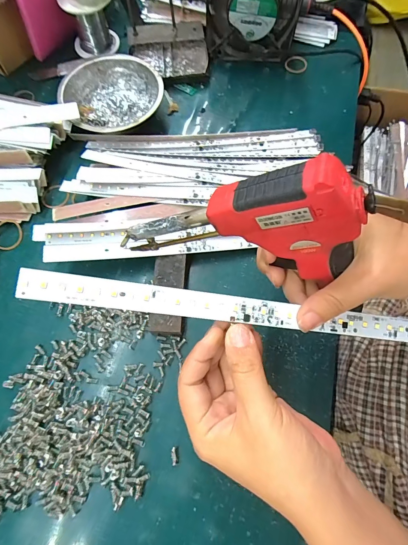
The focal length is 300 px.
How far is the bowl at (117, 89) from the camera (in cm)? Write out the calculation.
Edges: (56, 95), (163, 95)
Real span ≈ 14.1 cm
Span in the image = 163 - 56 = 107 px
Distance = focal length × real span / span in the image = 300 × 14.1 / 107 = 39.5 cm
